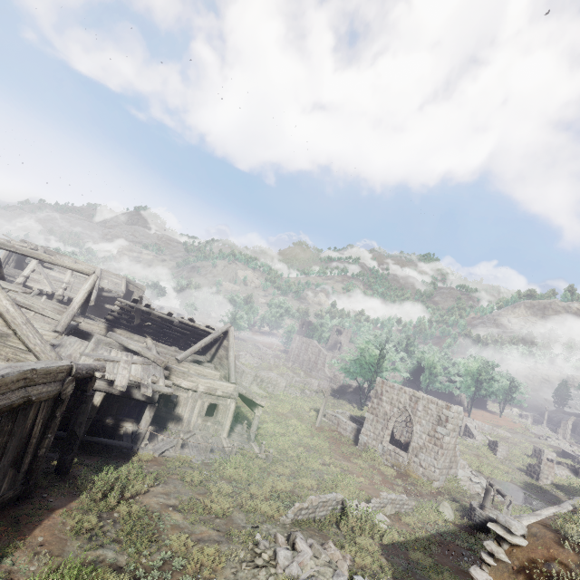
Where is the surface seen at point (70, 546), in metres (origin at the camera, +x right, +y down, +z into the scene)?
(-4.69, 5.48, 6.18)

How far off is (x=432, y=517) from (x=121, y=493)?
506 inches

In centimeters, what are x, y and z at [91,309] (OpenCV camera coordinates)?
(-1997, 197, 2925)

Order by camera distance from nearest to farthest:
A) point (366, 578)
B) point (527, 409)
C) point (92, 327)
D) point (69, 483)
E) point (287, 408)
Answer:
point (366, 578), point (69, 483), point (92, 327), point (287, 408), point (527, 409)

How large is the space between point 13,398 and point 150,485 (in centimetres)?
681

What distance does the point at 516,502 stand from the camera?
19766 mm

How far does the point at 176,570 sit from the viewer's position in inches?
251

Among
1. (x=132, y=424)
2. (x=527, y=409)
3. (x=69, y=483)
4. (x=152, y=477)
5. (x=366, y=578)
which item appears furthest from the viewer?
(x=527, y=409)

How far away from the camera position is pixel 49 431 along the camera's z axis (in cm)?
747

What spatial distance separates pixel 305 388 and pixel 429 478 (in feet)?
85.2

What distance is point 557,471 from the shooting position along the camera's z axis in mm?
27406

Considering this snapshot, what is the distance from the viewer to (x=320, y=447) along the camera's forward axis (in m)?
20.8

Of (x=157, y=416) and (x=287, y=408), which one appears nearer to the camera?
(x=157, y=416)

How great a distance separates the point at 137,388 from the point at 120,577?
8.41m

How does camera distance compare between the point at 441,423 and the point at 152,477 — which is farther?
the point at 441,423

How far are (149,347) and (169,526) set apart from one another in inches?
501

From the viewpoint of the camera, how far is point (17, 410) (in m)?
6.13

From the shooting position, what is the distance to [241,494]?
11.2m

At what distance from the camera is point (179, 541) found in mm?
7270

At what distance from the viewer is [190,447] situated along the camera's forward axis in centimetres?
1474

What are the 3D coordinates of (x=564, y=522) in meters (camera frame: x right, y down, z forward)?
(5.14, 4.36, 5.43)

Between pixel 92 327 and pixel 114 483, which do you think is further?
pixel 92 327

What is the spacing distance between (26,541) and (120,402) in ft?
29.7
